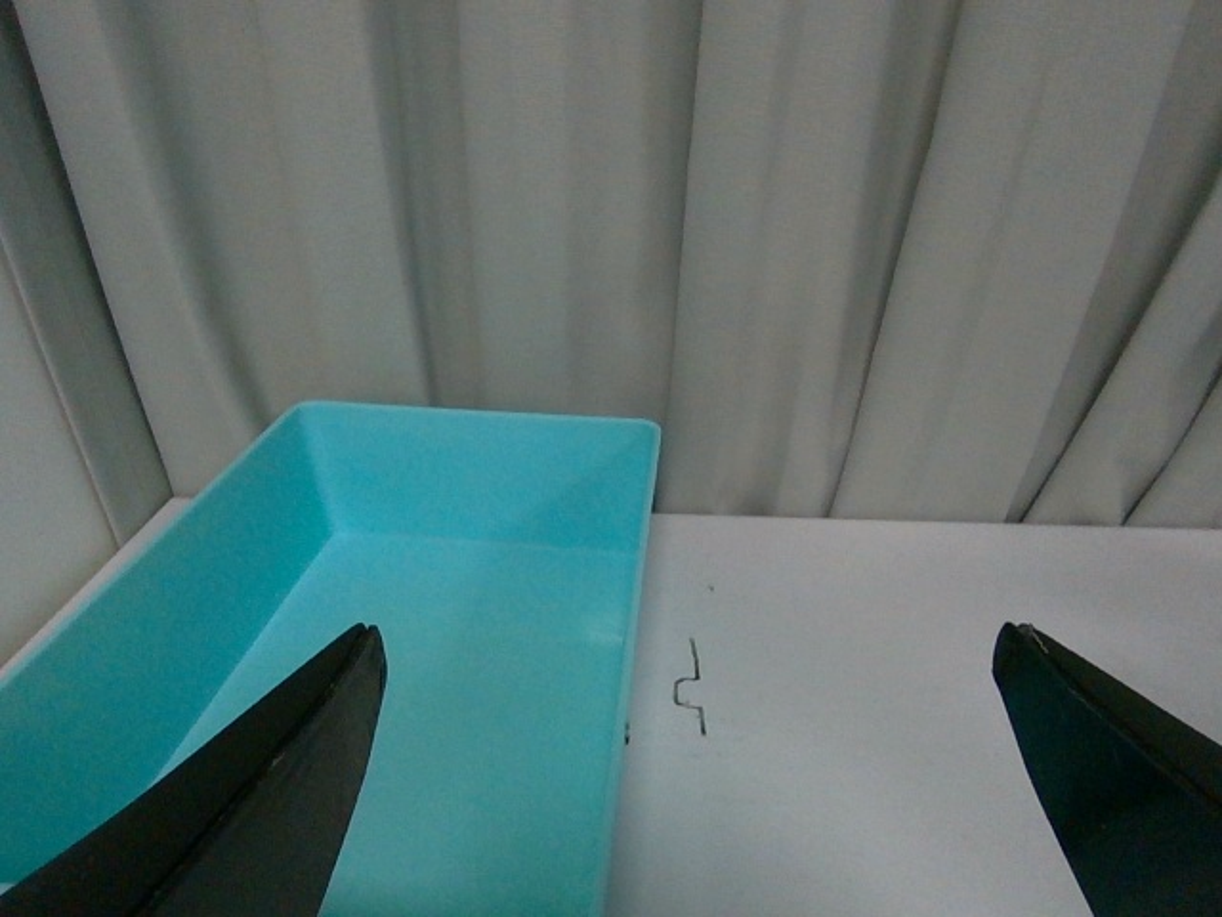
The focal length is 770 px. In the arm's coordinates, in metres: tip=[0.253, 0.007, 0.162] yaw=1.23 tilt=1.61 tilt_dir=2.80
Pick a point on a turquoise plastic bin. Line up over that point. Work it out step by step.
Turquoise plastic bin: at (472, 533)
Going straight down, the gripper lands: below the picture
Error right in the picture: about -0.100 m
Error up in the picture: about 0.372 m
Picture right, in the arm's axes = (cos(yaw), sin(yaw)) = (cos(1.23), sin(1.23)) = (0.334, 0.942)
Picture up, in the arm's axes = (-sin(yaw), cos(yaw)) = (-0.942, 0.334)
Move = error right * picture right + error up * picture up = -0.100 * (0.334, 0.942) + 0.372 * (-0.942, 0.334) = (-0.384, 0.030) m
Goal = tip + move = (0.253, 0.007) + (-0.384, 0.030) = (-0.131, 0.037) m
Length of the move = sqrt((-0.384)^2 + 0.030^2) = 0.385 m
Already lined up (within 0.02 m)? 0.385 >= 0.02, so no
